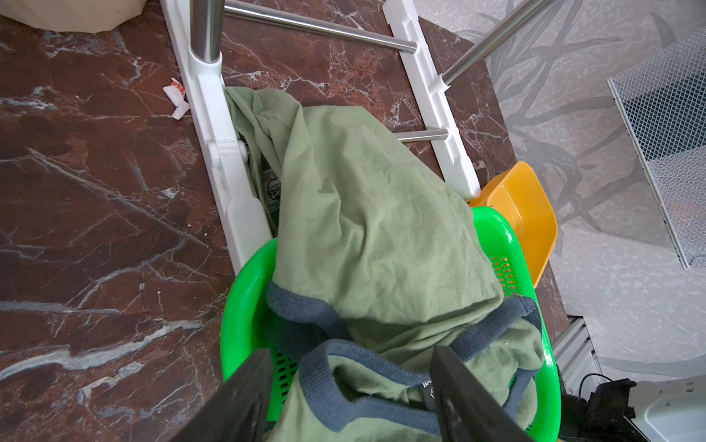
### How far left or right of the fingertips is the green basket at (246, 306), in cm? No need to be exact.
About 7cm left.

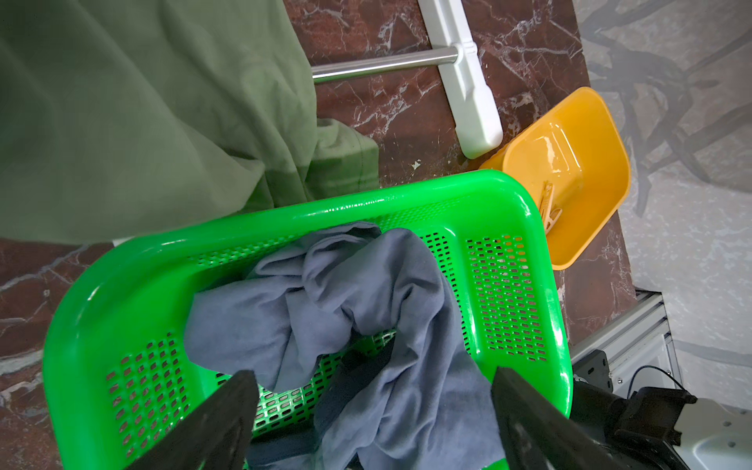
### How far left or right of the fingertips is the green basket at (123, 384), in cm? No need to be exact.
About 15cm left.

